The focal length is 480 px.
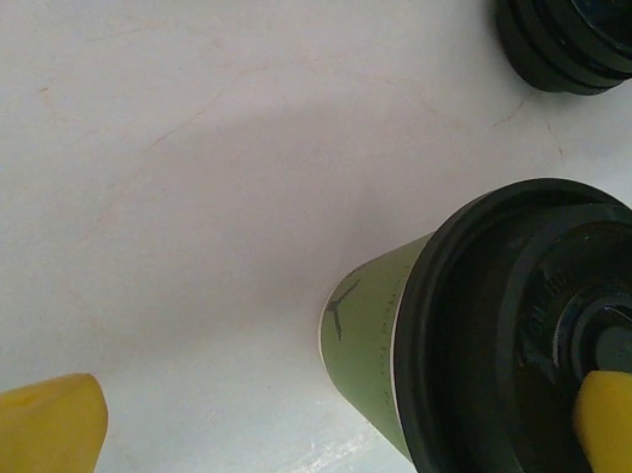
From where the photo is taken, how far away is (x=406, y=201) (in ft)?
0.737

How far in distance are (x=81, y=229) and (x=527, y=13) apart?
8.65 inches

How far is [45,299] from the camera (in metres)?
0.177

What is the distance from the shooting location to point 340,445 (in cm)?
20.2

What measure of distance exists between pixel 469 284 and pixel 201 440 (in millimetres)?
136

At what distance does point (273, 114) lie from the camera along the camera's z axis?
211 millimetres

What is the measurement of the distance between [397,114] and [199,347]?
0.459ft

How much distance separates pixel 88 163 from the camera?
187mm

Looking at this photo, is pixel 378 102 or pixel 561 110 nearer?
pixel 378 102

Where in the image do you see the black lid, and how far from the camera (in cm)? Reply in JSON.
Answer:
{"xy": [515, 330], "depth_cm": 8.9}

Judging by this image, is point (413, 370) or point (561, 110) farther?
point (561, 110)

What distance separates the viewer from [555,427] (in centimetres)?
8.9

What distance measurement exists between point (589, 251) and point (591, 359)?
0.89 inches

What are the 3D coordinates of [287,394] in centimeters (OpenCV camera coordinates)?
(-1.2, 6.5, 19.8)

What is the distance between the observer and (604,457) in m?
0.086

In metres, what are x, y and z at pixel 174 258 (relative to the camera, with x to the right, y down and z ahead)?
(-0.056, 0.009, 0.192)

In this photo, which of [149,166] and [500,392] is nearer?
[500,392]

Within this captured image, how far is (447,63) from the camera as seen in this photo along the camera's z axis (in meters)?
0.241
